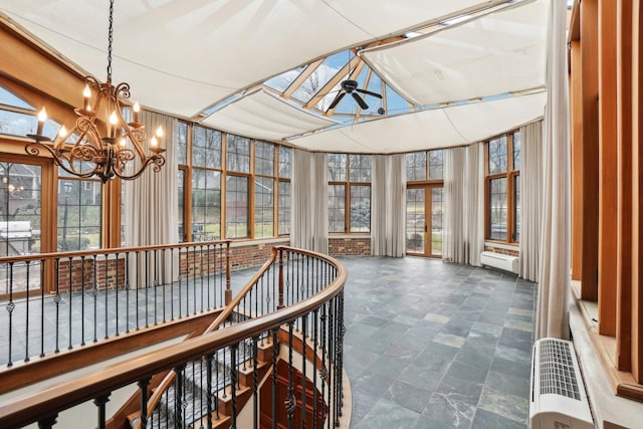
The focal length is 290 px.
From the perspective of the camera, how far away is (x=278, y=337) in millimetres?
3363

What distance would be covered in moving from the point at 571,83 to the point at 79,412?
5.79 meters

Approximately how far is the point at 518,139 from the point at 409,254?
3866 mm

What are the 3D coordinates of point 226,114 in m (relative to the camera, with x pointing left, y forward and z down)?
(1.62, 5.00, -1.72)

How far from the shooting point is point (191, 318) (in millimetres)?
3783

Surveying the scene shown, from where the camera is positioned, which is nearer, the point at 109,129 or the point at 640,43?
the point at 640,43

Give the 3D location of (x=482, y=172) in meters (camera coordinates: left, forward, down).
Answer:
(-3.77, 6.83, -0.99)

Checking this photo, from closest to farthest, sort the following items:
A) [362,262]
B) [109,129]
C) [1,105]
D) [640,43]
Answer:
1. [640,43]
2. [109,129]
3. [1,105]
4. [362,262]

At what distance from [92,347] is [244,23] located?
357cm

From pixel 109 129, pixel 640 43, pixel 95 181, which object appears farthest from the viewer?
pixel 95 181

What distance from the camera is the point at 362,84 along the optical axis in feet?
21.4

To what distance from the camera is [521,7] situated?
2.41 meters

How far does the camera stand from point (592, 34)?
2074 millimetres

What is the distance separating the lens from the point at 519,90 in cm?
401

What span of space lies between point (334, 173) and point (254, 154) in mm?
2464

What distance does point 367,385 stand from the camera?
7.48 ft

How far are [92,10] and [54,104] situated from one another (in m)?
2.58

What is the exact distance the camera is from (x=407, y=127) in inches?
226

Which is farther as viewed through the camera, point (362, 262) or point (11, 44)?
point (362, 262)

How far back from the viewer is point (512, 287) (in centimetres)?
509

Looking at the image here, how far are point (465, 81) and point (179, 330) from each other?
487 centimetres

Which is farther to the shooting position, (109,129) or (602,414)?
(109,129)

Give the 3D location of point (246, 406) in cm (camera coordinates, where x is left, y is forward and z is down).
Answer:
(87, 341, 224)
